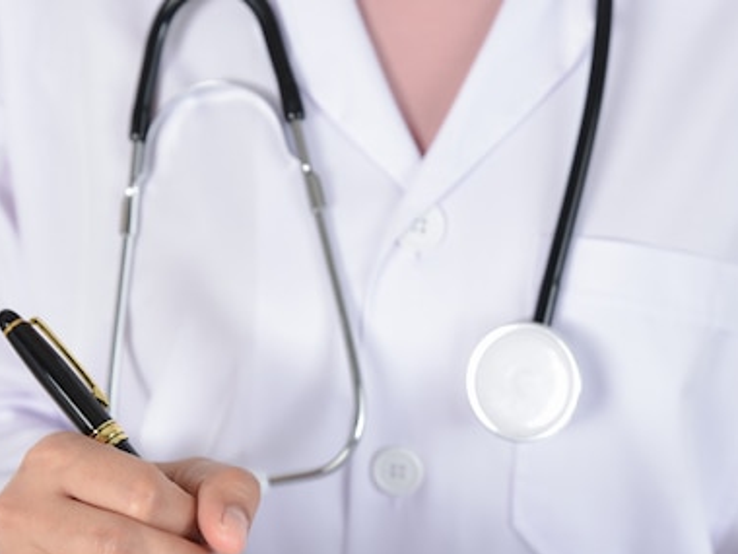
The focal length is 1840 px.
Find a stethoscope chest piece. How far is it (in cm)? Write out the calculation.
Pixel: (523, 381)
Edges: (507, 325), (538, 438)
Span in pixels = sqrt((538 - 507)^2 + (438 - 325)^2) = 117 px
Physical span: about 4.4 cm
Distance from the camera = focal length * physical span / span in pixels = 1840 * 4.4 / 117 = 69.2 cm
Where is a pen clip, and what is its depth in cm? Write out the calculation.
Pixel: (70, 360)
Edges: (33, 317), (109, 405)
Span in pixels = sqrt((109 - 33)^2 + (405 - 317)^2) = 116 px
Physical span: about 3.7 cm
Distance from the camera = focal length * physical span / span in pixels = 1840 * 3.7 / 116 = 58.7 cm
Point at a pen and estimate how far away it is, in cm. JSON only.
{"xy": [76, 397], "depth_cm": 59.7}
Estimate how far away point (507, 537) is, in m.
0.727
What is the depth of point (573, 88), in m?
0.727
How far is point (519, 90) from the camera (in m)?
0.721
